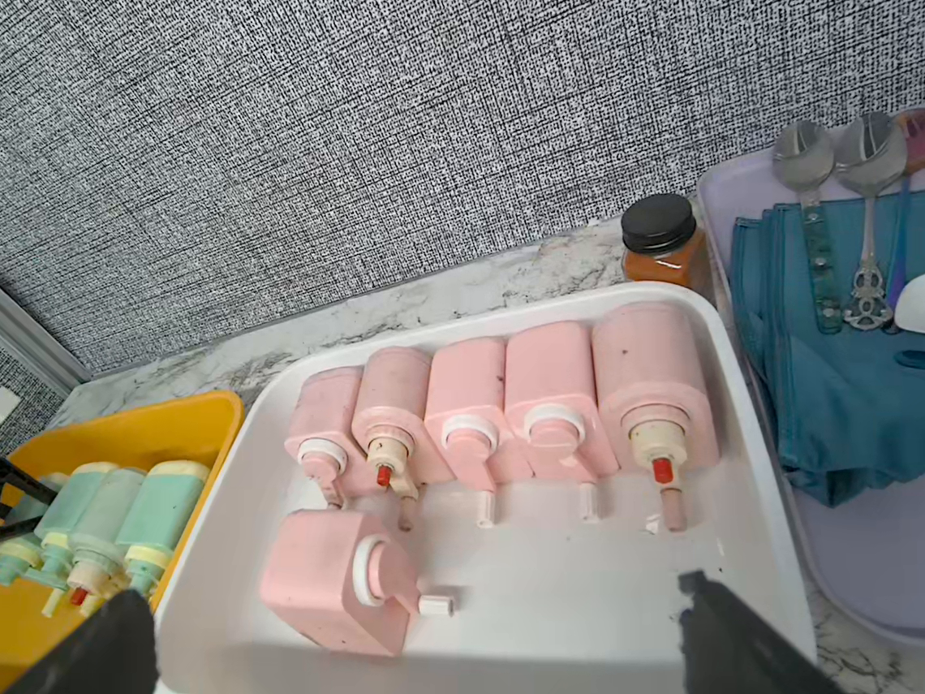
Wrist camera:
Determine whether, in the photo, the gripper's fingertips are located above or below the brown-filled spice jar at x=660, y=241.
Below.
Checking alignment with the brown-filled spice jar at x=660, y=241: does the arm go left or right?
Right.
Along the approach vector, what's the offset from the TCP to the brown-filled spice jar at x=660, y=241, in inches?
10.4 in.
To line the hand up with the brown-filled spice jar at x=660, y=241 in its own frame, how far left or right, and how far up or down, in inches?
Right 5.9 in and down 1.0 in.
